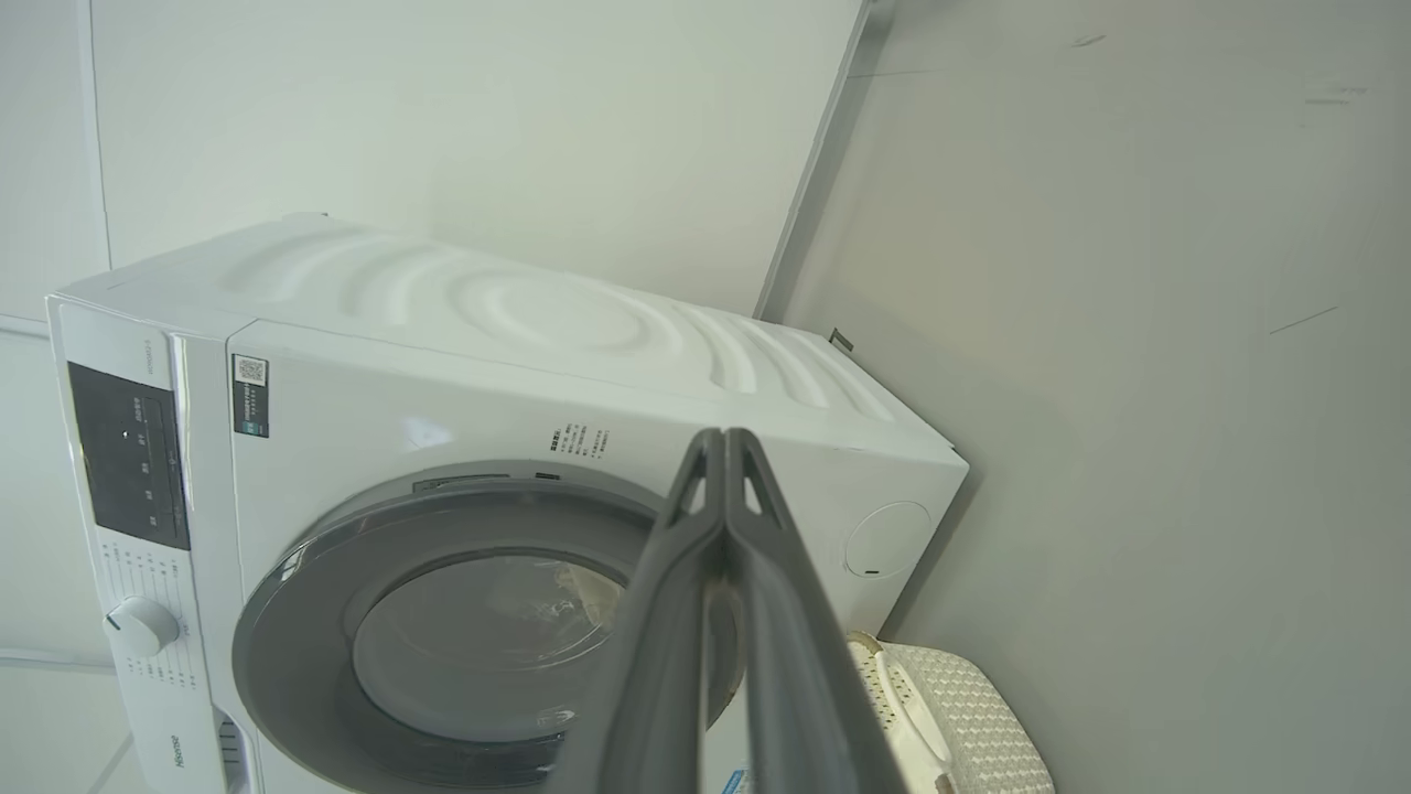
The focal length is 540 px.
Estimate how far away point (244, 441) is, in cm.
41.9
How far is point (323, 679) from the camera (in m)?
0.525
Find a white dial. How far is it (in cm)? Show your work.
Position in the image: (138, 625)
Opposite edges: (119, 602), (159, 652)
Span in the image = sqrt((159 - 119)^2 + (652 - 602)^2) = 64 px
Real span ≈ 6.0 cm
Distance from the camera = focal length * real span / span in the image = 540 * 6.0 / 64 = 50.6 cm
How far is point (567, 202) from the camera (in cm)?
97.0
